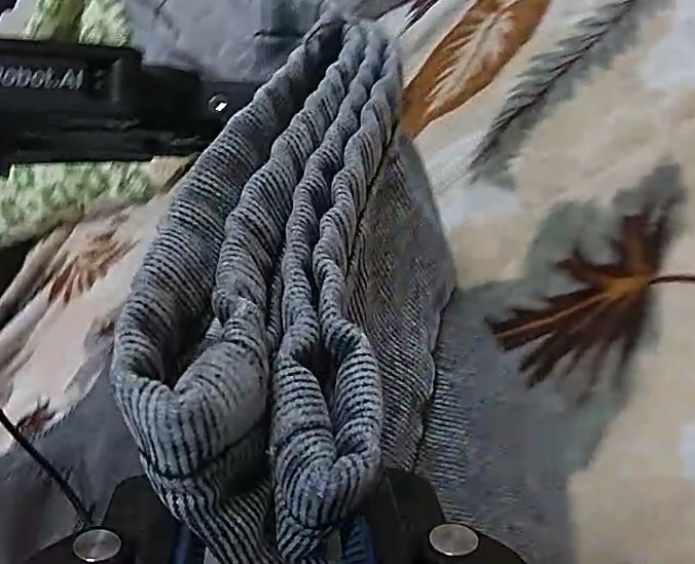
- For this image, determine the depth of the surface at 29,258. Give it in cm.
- 76.8 centimeters
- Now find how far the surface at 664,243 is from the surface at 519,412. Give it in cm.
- 9.2 centimeters
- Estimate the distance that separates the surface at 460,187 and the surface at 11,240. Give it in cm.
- 68.3 centimeters
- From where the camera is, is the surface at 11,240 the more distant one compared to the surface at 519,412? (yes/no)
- yes
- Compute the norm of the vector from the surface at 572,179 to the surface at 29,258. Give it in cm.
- 71.1 centimeters
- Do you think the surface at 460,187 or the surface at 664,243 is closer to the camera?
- the surface at 664,243
